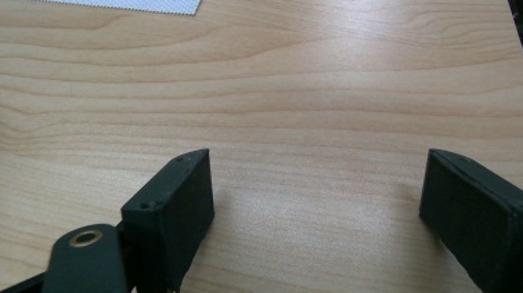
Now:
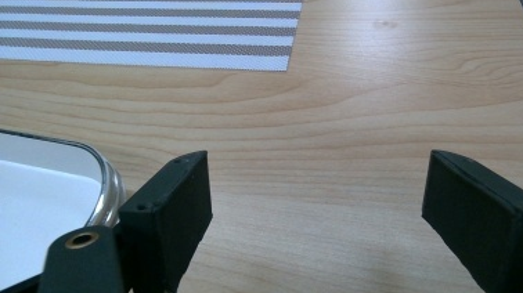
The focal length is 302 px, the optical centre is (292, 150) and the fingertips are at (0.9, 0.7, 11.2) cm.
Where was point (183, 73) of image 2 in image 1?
[62, 11]
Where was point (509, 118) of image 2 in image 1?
[458, 85]
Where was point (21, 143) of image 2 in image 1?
out of view
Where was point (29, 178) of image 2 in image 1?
out of view
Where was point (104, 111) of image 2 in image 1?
out of view
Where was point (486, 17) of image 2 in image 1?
out of view
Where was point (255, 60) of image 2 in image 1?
out of view
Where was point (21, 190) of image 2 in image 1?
out of view
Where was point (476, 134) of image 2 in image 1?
[415, 103]
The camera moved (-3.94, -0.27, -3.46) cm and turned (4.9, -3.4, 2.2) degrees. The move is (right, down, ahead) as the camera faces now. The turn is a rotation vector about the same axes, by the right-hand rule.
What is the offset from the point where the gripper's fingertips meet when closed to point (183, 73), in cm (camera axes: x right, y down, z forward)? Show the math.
Match in image 1: (62, 11)
Lens distortion: small
Corrected for the turn = (62, 11) rotated by (-4.9, 3.4, -2.2) degrees = (92, 54)
Shift in x = 92 − 183 = -91 px
Pixels from centre = 92 − 292 = -200 px
Depth = (focal length × move right − pixels from centre × move ahead) / shift = (302 × (-3.94) − (-200) × (-3.46)) / (-91) = (-1189.88 − 692) / (-91) = -1881.88 / (-91) = 20.7 cm
Right of the camera = (x − centre x) × depth / focal length = (183 − 292) × 20.7 / 302 = -7.5 cm
Down from the camera = (y − centre y) × depth / focal length = (73 − 150) × 20.7 / 302 = -5.3 cm
From the fingertips = (right, down, depth) − fingertips = (-7.5, -5.3, 20.7) − (0.9, 0.7, 11.2) = (-8.4, -6.0, 9.5) cm
Between the fingers? no
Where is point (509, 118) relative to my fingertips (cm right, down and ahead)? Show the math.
Match in image 1: (458, 85)
Lens distortion: small
Corrected for the turn = (458, 85) rotated by (-4.9, 3.4, -2.2) degrees = (477, 103)
Shift in x = 477 − 509 = -32 px
Pixels from centre = 477 − 292 = 185 px
Depth = (focal length × move right − pixels from centre × move ahead) / shift = (302 × (-3.94) − 185 × (-3.46)) / (-32) = (-1189.88 − (-640.1)) / (-32) = -549.78 / (-32) = 17.2 cm
Right of the camera ≈ 12.5 cm
Down from the camera ≈ -1.9 cm
From the fingertips = (right, down, depth) − fingertips = (12.5, -1.9, 17.2) − (0.9, 0.7, 11.2) = (11.6, -2.6, 6.0) cm
Between the fingers? no
